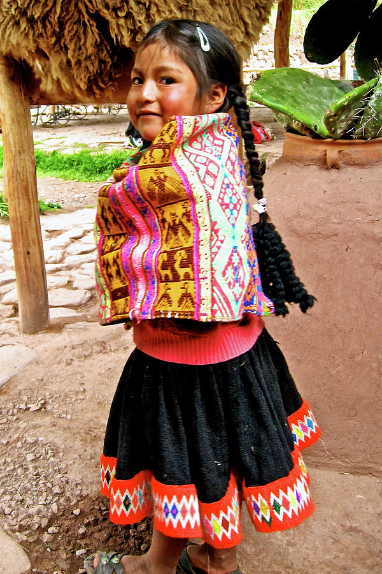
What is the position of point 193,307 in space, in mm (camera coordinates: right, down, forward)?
(6, 39, 1092)

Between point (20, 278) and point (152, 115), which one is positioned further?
point (20, 278)

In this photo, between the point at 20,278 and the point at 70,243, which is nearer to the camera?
the point at 20,278

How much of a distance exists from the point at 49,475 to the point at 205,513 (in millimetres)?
769

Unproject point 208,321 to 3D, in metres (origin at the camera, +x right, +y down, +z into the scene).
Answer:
(0.03, 0.07, 1.09)

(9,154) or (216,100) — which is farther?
(9,154)

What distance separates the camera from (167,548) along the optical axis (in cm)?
133

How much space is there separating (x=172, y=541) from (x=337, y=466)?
2.42 ft

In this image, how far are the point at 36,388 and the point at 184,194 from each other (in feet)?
4.87

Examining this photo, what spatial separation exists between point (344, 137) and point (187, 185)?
97cm

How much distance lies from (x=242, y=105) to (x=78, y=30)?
1.12 m

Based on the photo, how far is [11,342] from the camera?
2.66 metres

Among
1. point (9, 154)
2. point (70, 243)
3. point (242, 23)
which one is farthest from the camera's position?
point (70, 243)

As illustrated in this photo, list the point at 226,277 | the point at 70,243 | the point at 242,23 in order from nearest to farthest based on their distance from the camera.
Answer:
the point at 226,277 < the point at 242,23 < the point at 70,243

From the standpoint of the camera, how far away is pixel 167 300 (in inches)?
44.1

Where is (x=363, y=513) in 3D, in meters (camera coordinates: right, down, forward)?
(0.52, 0.68, 1.67)

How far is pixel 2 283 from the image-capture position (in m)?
3.32

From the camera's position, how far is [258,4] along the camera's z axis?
84.3 inches

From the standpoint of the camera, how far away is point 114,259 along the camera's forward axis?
1209mm

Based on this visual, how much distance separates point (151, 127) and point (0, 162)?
18.4 ft

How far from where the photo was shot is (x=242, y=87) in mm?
1307

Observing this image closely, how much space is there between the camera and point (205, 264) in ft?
3.58

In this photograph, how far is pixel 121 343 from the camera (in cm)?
264
